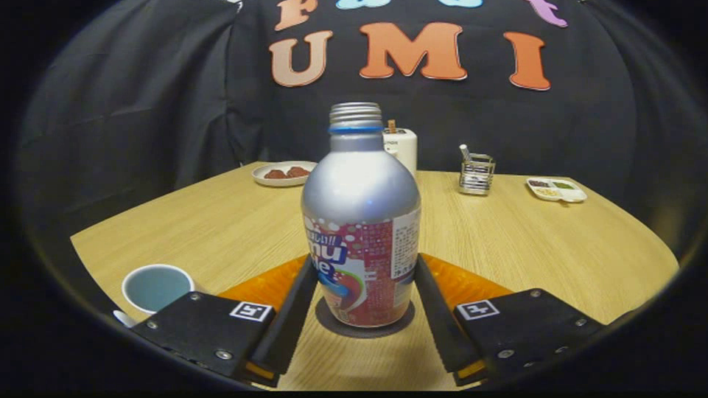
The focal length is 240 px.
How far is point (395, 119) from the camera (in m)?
0.775
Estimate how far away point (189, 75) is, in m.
0.806
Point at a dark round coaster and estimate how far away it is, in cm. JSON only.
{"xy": [370, 332], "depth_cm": 16.0}
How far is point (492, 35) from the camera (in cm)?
58.4
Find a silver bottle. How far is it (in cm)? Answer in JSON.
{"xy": [362, 217], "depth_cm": 10.8}
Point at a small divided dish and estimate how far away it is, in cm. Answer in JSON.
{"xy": [556, 189], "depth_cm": 43.3}
